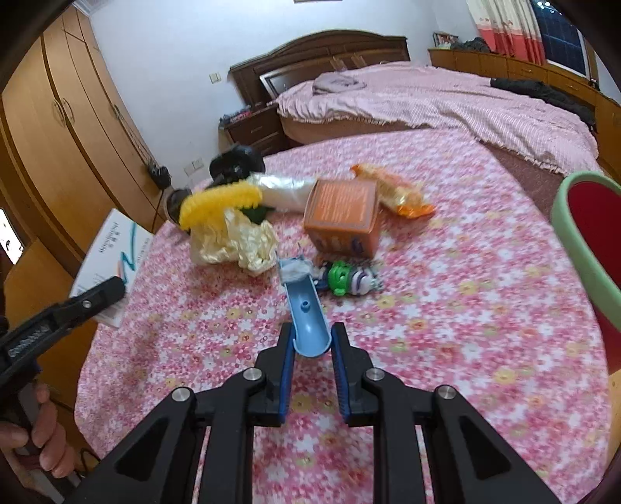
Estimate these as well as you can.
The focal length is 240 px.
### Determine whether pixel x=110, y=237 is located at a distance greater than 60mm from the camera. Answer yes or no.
yes

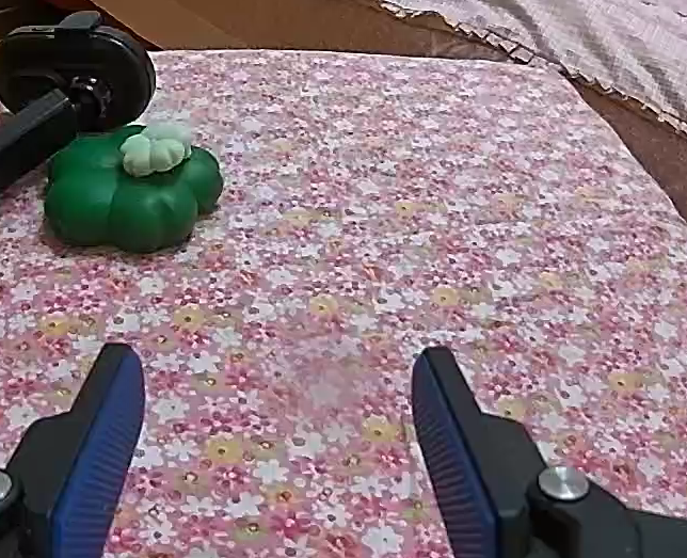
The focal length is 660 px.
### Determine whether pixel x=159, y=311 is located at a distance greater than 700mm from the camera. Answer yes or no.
no

